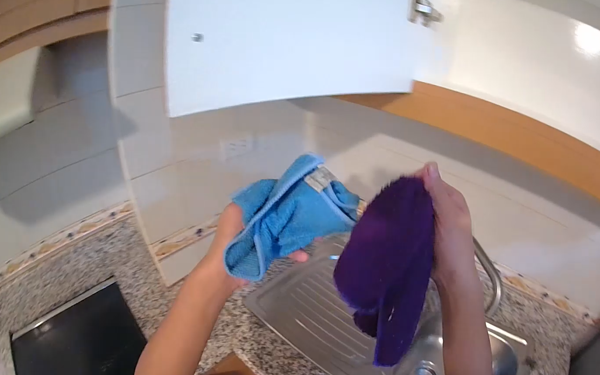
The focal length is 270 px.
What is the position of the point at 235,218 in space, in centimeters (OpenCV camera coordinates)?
(-6.1, 2.8, 24.4)

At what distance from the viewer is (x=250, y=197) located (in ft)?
0.740

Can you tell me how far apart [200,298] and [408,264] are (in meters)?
0.198

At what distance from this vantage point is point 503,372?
1.494ft

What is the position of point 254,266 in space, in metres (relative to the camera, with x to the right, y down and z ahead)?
(-0.043, 0.071, 0.233)

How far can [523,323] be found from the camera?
0.560 meters

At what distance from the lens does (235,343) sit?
603 millimetres

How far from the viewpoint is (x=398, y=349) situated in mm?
209

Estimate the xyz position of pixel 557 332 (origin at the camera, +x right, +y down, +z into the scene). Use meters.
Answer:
(0.810, 0.479, 0.455)

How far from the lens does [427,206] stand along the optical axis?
20.9 centimetres

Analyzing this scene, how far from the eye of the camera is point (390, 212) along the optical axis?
0.209 m

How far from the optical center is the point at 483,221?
2.016 feet

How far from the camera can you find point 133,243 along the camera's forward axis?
2.876 feet
